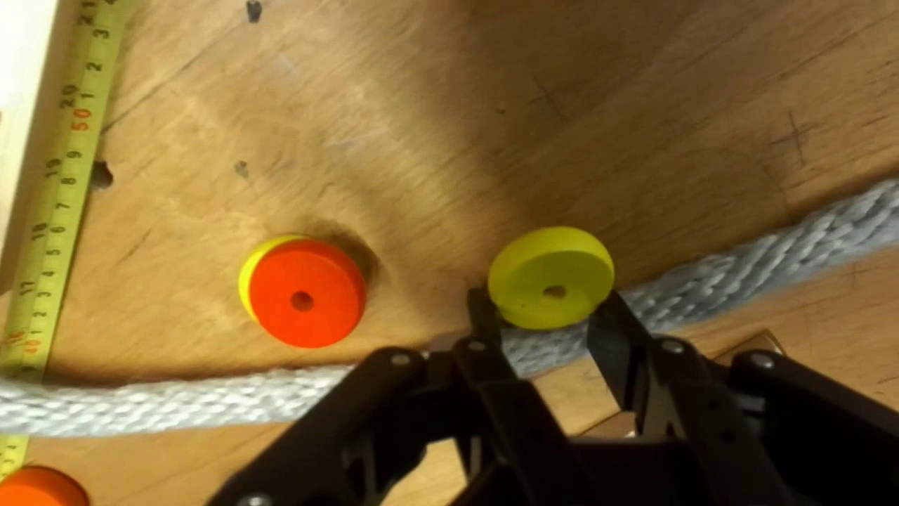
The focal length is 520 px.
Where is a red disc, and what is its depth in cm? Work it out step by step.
Location: (308, 281)
Edge pixels: (244, 262), (359, 319)
Size in pixels = sqrt((359 - 244)^2 + (319 - 262)^2) = 128 px
Actual size: about 4.2 cm
Distance from the camera = focal length * actual size / size in pixels = 520 * 4.2 / 128 = 17.1 cm
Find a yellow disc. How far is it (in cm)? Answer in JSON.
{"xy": [551, 277], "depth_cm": 15.1}
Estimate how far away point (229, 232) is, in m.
0.175
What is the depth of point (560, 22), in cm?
14.3
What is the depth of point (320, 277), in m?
0.158
